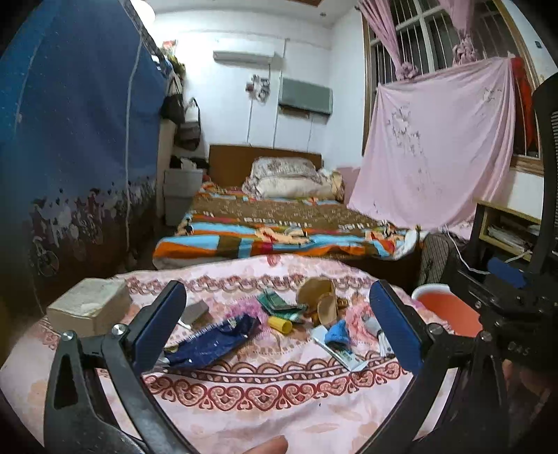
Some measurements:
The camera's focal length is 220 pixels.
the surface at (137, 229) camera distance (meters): 1.22
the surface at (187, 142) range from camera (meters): 2.31
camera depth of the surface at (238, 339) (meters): 0.20
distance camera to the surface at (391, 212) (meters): 1.51
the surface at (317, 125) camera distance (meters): 2.66
